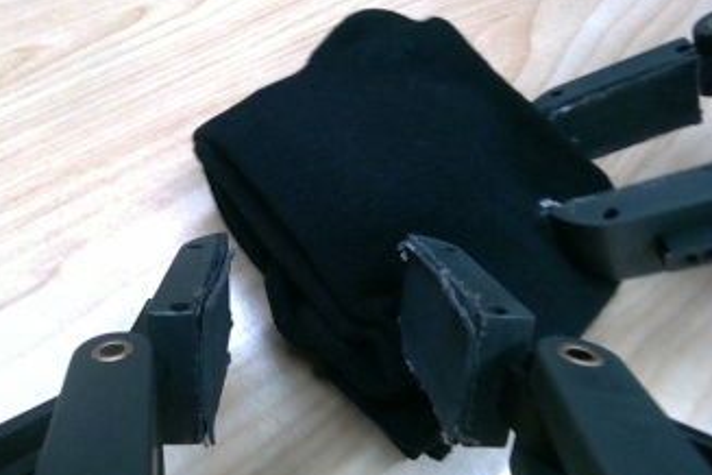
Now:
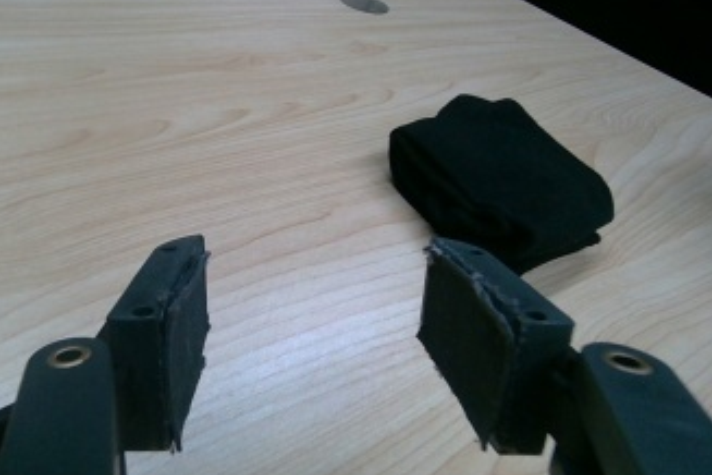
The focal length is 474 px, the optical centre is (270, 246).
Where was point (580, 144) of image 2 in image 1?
[509, 15]
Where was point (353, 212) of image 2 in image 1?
[105, 255]
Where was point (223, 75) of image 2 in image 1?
out of view
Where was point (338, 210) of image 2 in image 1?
[75, 258]
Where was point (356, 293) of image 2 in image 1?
hidden
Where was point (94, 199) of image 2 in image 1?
out of view
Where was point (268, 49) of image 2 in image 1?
out of view
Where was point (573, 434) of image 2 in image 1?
on the gripper
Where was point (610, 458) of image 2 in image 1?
on the gripper
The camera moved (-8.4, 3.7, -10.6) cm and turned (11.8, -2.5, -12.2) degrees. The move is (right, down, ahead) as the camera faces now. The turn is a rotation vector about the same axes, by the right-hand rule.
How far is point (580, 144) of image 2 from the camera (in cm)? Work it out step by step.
Same point in image 1: (509, 15)
Lens distortion: small
Without the rotation = (509, 15) rotated by (-11.8, 2.5, 12.2) degrees = (551, 175)
Disparity in y = 175 - 144 = 31 px
Pixels from centre = 175 - 246 = -71 px
Depth = (focal length * move down - pixels from centre * move ahead) / disparity = (474 * 3.7 - (-71) * (-10.6)) / 31 = (1753.8 - 752.6) / 31 = 1001.2 / 31 = 32.3 cm
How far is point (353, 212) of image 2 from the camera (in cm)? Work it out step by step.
Same point in image 1: (105, 255)
Lens distortion: small
Without the rotation = (105, 255) rotated by (-11.8, 2.5, 12.2) degrees = (117, 319)
Disparity in x = 117 - 353 = -236 px
Pixels from centre = 117 - 270 = -153 px
Depth = (focal length * move right - pixels from centre * move ahead) / disparity = (474 * (-8.4) - (-153) * (-10.6)) / (-236) = (-3981.6 - 1621.8) / (-236) = -5603.4 / (-236) = 23.7 cm
